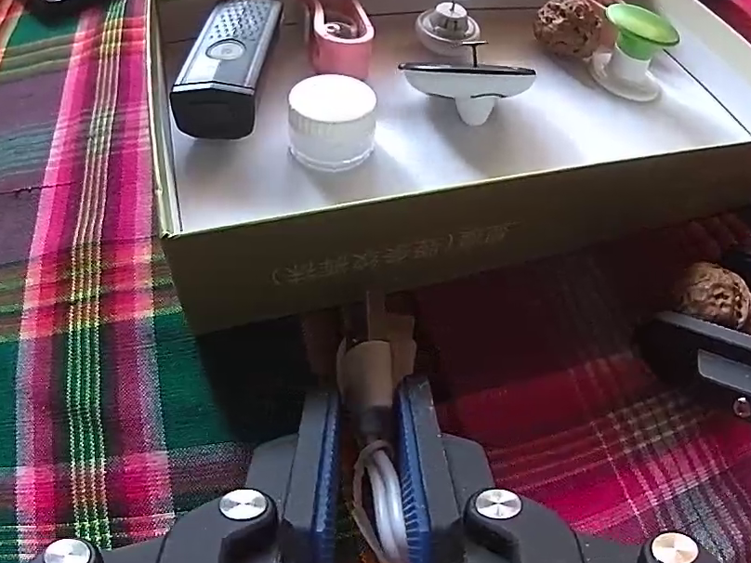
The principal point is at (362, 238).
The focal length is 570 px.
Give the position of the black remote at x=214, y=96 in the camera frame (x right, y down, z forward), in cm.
(-4.6, -4.6, 16.4)
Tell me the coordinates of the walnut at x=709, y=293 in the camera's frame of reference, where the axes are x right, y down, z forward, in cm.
(8.9, 1.2, 12.9)
